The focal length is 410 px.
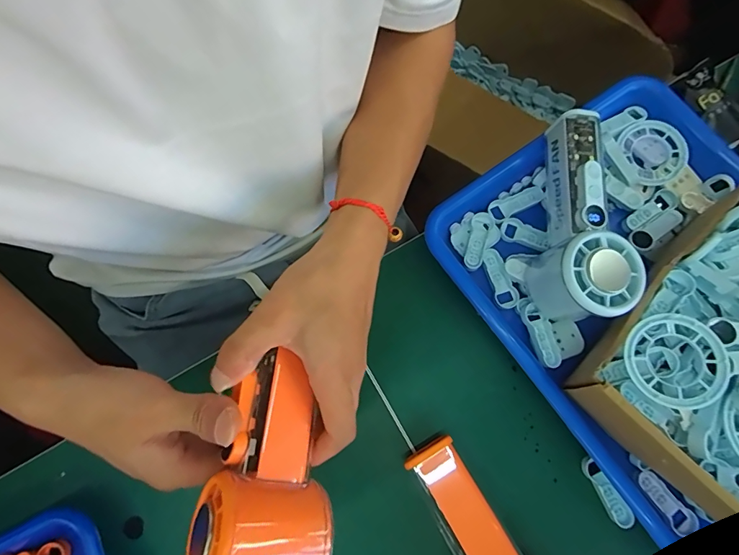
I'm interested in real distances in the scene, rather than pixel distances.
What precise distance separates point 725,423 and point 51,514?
0.450 m

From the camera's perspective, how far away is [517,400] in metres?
0.322

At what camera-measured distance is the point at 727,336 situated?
0.835 ft

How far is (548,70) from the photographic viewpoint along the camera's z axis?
0.768 m

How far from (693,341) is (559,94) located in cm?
69.3

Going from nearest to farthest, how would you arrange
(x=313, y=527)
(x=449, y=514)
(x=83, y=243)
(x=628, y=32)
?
(x=313, y=527) → (x=83, y=243) → (x=449, y=514) → (x=628, y=32)

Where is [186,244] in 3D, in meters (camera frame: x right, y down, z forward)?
(-0.135, -0.024, 0.302)

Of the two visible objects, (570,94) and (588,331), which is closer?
(588,331)

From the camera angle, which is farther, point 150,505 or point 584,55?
point 584,55

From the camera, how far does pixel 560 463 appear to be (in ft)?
1.020

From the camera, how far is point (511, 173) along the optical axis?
342 mm

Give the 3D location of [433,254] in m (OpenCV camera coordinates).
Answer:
(0.051, -0.018, 0.324)

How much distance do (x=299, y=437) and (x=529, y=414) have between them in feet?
0.611

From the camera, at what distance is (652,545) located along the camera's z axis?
29.5 cm

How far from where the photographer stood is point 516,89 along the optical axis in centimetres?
82.6

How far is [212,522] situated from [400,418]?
0.162 meters

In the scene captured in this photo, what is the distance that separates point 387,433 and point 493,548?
0.104 metres

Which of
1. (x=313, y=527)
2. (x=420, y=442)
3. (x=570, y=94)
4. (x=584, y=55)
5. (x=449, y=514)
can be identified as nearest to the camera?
(x=313, y=527)

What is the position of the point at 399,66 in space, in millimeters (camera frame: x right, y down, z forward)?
(20, -142, 276)

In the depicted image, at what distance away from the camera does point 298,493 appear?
0.215 m

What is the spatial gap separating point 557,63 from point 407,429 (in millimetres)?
727

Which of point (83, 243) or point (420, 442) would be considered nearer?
point (83, 243)

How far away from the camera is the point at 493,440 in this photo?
317mm
